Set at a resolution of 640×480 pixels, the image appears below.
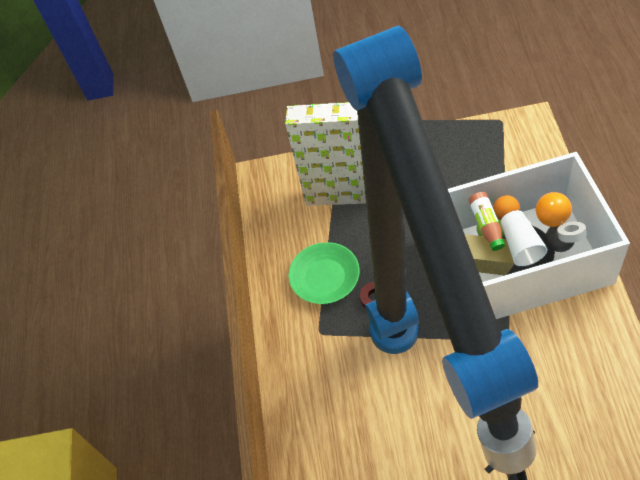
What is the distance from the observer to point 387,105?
3.346 feet

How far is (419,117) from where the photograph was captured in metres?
1.032

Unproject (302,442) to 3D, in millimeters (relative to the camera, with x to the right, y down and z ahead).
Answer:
(-37, 430, 1708)

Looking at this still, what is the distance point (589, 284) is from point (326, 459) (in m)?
0.693

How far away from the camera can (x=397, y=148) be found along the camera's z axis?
101.6cm

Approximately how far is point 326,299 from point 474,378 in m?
0.920

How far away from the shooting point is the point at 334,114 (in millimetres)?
1781

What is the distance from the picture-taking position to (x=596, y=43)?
134.23 inches

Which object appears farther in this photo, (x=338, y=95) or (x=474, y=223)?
(x=338, y=95)

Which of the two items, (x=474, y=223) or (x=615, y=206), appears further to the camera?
(x=615, y=206)

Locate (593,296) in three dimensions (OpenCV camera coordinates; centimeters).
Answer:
(61.4, 12.7, 180.4)

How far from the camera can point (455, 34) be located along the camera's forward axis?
354.9cm

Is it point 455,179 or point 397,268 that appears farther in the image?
point 455,179

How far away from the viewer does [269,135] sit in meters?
3.369

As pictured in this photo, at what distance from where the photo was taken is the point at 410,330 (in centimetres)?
177.8

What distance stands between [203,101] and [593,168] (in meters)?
1.655

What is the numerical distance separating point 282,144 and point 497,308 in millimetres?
1749

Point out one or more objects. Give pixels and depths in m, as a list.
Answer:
- bottle (487, 220): 1.761 m
